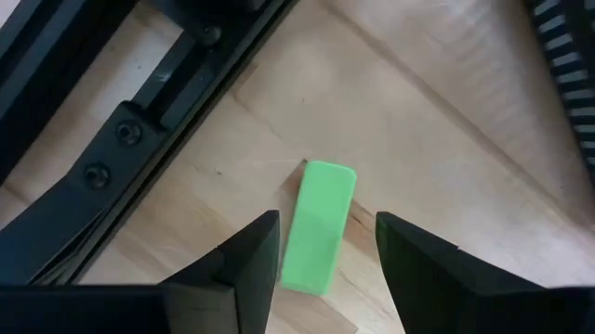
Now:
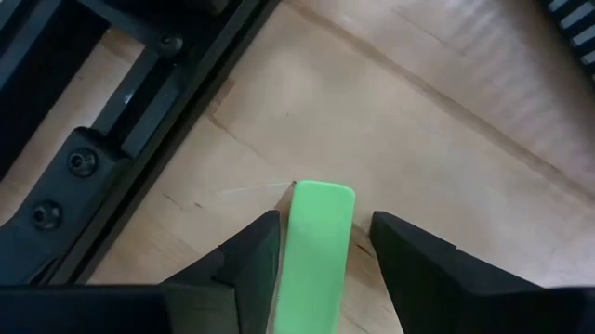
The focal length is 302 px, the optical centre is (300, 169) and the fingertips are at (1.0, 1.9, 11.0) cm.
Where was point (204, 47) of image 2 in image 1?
[237, 39]
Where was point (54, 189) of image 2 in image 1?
[104, 154]
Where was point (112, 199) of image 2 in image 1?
[150, 164]
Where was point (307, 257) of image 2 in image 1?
[310, 228]
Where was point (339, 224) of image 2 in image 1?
[341, 201]
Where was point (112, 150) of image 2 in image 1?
[154, 124]
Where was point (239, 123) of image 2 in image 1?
[258, 103]
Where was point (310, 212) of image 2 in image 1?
[317, 189]
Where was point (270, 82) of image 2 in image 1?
[289, 69]
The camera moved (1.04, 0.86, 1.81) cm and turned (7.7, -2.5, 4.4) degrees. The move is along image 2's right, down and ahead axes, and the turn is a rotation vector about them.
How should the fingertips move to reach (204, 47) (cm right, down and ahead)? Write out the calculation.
In image 1: (237, 39)
Lens distortion: small
Without the rotation = (237, 39) rotated by (-7.7, 2.5, -4.4) degrees = (245, 90)
Shift in y = 90 - 47 = 43 px
Pixels from centre = 90 - 169 = -79 px
Depth = (focal length · move down - pixels from centre · move ahead) / shift = (302 · 0.86 - (-79) · 1.81) / 43 = (259.72 - (-142.99)) / 43 = 402.71 / 43 = 9.4 cm
Right of the camera = (x - centre x) · depth / focal length = (204 - 300) · 9.4 / 302 = -3.0 cm
Down from the camera = (y - centre y) · depth / focal length = (47 - 169) · 9.4 / 302 = -3.8 cm
From the fingertips = (right, down, depth) - fingertips = (-3.0, -3.8, 9.4) - (1.0, 1.9, 11.0) = (-4.0, -5.7, -1.6) cm
Would closing now pinch that exact spot? no
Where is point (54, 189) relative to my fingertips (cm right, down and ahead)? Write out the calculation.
In image 1: (104, 154)
Lens distortion: small
Without the rotation = (104, 154) rotated by (-7.7, 2.5, -4.4) degrees = (122, 209)
Shift in x = 122 - 54 = 68 px
Pixels from centre = 122 - 300 = -178 px
Depth = (focal length · move right - pixels from centre · move ahead) / shift = (302 · 1.04 - (-178) · 1.81) / 68 = (314.08 - (-322.18)) / 68 = 636.26 / 68 = 9.4 cm
Right of the camera = (x - centre x) · depth / focal length = (54 - 300) · 9.4 / 302 = -7.7 cm
Down from the camera = (y - centre y) · depth / focal length = (189 - 169) · 9.4 / 302 = 0.6 cm
From the fingertips = (right, down, depth) - fingertips = (-7.7, 0.6, 9.4) - (1.0, 1.9, 11.0) = (-8.7, -1.3, -1.6) cm
Would closing now pinch that exact spot? no
